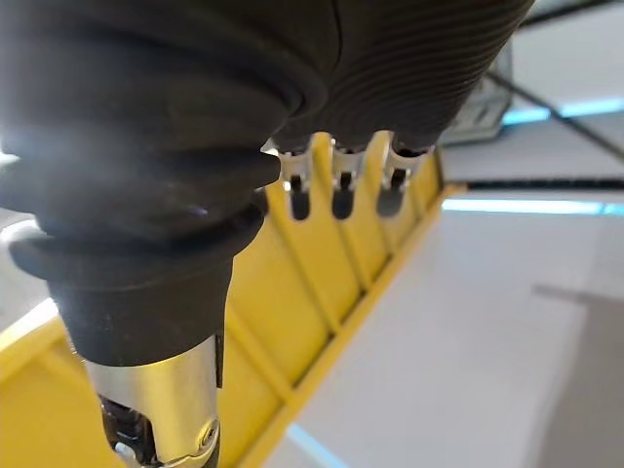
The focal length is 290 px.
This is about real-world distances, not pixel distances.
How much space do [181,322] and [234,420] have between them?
2.046ft

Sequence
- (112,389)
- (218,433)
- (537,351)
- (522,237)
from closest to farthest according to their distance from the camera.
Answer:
(112,389) → (218,433) → (537,351) → (522,237)

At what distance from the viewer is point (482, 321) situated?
36.97 inches

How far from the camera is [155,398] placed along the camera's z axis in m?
0.08

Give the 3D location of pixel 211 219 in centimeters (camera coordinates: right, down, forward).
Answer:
(-2.0, -0.6, 6.4)

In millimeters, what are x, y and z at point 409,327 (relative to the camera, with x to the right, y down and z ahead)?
(362, 279, 1013)

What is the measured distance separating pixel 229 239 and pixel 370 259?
2.696 feet

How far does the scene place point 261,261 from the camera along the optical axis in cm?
59.0

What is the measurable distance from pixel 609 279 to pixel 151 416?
1270mm

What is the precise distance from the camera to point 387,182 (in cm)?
14.1

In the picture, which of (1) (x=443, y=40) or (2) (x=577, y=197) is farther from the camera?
(2) (x=577, y=197)

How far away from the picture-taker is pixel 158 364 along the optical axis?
0.08m

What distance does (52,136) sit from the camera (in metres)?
0.05

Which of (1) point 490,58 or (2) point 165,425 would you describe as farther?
(2) point 165,425

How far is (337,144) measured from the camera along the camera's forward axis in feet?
0.38

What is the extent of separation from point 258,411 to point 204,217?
2.236 ft

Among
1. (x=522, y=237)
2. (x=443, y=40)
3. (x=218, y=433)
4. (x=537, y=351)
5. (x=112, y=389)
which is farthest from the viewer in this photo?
(x=522, y=237)

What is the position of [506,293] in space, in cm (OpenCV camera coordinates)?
(67.3, 15.9, 97.7)

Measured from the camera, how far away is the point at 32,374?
33.4 centimetres

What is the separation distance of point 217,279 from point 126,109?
43 millimetres

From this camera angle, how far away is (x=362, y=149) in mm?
131

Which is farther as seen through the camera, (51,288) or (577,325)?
(577,325)

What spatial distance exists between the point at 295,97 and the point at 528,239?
1345 mm
